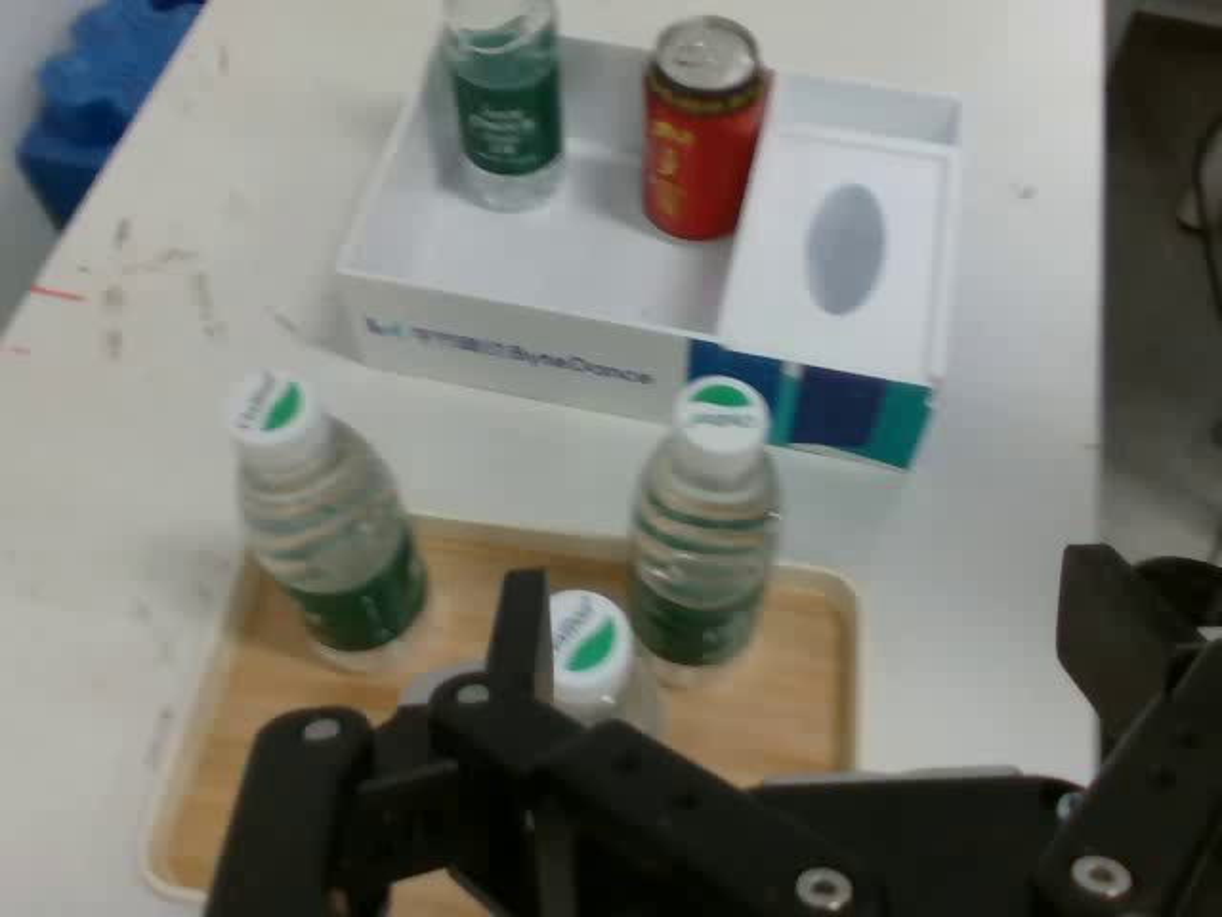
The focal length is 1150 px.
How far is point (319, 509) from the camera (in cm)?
41.6
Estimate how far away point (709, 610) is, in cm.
46.2
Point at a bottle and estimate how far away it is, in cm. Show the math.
Position in the image: (329, 533)
Endpoints: (249, 545), (393, 490)
Size in the image = sqrt((393 - 249)**2 + (545 - 490)**2) = 154 px
Actual size ~ 5.6 cm
Distance = focal length * actual size / size in the image = 1150 * 5.6 / 154 = 41.8 cm
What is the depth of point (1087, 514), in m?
0.595
